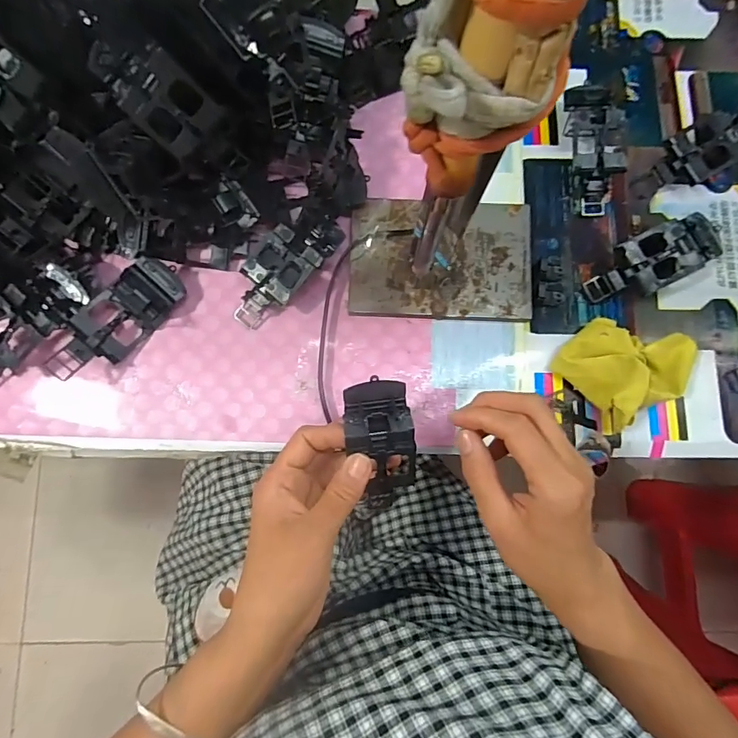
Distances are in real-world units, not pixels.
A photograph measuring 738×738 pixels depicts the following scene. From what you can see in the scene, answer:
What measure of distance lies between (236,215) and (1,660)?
4.178 ft

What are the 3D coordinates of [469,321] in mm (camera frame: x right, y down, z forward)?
(84, -39, 373)

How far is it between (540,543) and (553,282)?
0.693ft

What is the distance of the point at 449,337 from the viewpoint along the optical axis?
0.373 meters

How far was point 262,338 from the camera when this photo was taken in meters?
0.369

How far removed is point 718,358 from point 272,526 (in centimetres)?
38.5

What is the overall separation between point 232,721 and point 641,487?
3.828ft

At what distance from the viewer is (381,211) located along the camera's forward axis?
14.78 inches

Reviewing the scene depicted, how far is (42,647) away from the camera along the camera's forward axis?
104.6cm

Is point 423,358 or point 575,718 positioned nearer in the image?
point 575,718

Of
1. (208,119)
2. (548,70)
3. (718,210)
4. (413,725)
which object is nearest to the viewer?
(548,70)

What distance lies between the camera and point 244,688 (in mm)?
264

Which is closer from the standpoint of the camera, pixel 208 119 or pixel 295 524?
pixel 295 524

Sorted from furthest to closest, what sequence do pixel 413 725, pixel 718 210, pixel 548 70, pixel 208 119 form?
pixel 718 210 > pixel 208 119 > pixel 413 725 > pixel 548 70

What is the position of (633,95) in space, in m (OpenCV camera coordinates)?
(0.238, -0.246, 0.404)

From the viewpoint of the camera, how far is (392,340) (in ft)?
1.228

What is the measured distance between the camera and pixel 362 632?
33.1 cm

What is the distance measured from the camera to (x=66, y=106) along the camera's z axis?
29.2 cm

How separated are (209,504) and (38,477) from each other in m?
0.914

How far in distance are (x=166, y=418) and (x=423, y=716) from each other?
267mm

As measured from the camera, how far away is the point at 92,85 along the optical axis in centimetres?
29.1

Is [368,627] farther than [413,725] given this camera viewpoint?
Yes

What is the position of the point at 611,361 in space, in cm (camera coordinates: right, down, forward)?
(18.9, -0.6, 35.1)
